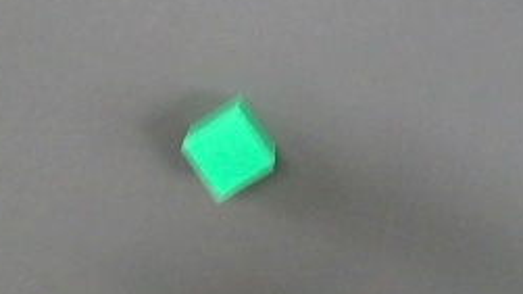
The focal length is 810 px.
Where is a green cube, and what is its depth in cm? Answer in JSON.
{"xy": [228, 147], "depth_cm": 42.9}
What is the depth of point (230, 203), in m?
0.451
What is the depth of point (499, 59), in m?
0.429
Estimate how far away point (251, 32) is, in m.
0.432
